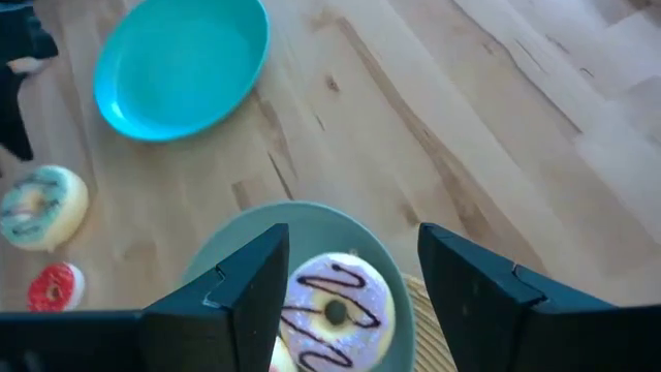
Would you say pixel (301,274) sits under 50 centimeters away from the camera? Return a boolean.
True
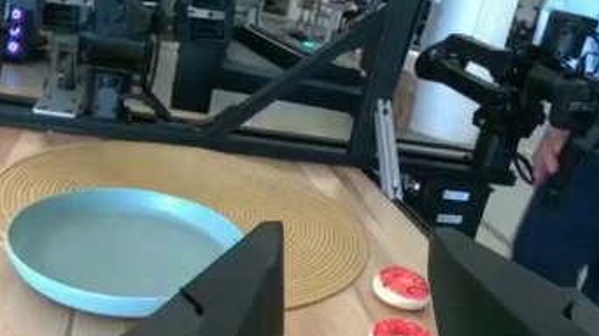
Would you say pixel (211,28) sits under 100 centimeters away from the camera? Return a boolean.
True
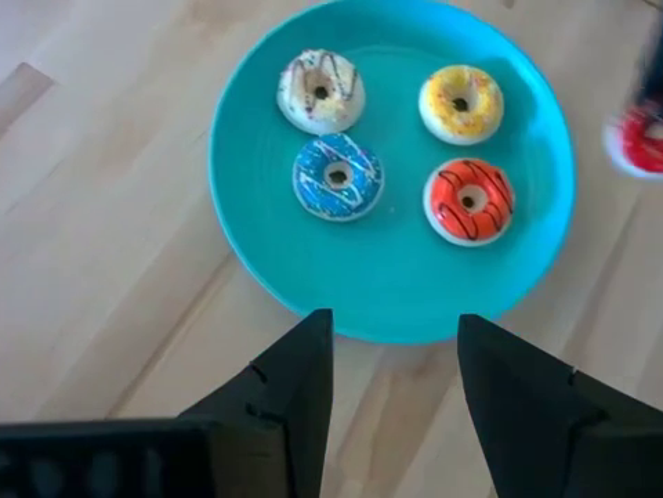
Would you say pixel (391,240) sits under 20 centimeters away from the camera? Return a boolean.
False
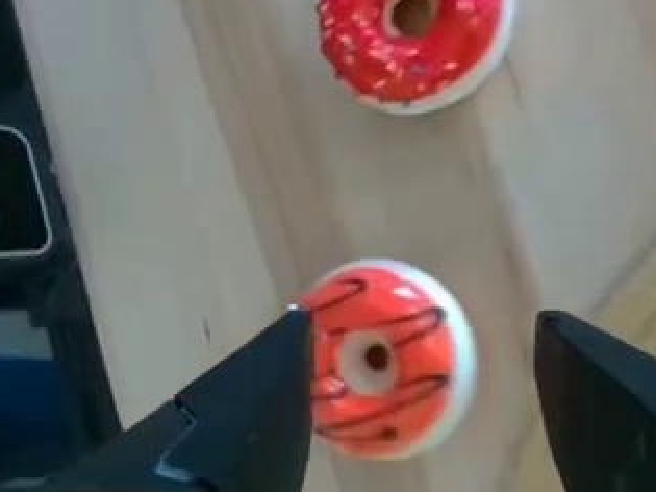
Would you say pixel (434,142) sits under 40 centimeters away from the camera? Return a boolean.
True
